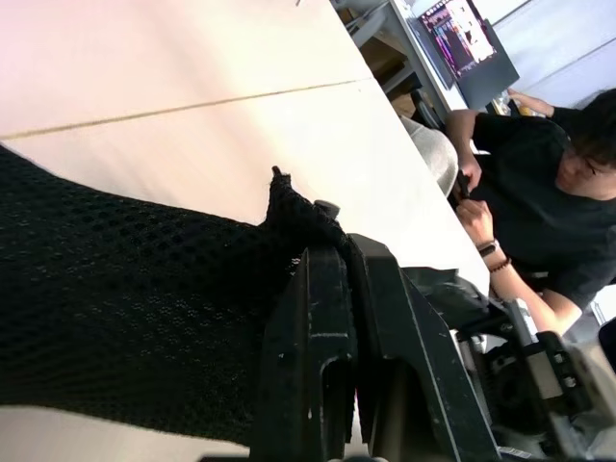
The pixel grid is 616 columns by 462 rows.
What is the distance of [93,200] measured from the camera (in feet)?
0.39

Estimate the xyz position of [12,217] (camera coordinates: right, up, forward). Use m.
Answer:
(-0.088, 0.005, 0.111)

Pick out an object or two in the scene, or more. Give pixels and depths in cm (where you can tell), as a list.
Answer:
- seated person (539, 192): 95.8 cm
- black mesh fabric (126, 319)

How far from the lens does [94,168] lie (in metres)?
0.19

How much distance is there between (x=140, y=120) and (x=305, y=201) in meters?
0.17

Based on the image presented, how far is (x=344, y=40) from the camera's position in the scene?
1.913ft

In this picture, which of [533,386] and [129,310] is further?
[533,386]

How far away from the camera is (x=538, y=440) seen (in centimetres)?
15.0

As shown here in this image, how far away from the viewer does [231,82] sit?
30.8cm

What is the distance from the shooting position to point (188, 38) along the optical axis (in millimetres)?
289

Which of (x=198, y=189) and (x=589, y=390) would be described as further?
(x=198, y=189)

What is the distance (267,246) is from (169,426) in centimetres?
6.1

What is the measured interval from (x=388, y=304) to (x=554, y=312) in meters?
1.07

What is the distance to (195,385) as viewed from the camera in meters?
0.10

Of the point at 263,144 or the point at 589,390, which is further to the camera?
the point at 263,144

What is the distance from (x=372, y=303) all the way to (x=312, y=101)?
1.214 ft

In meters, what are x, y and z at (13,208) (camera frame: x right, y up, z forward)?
(-0.088, 0.007, 0.112)

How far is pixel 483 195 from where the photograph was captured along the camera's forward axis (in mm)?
1042
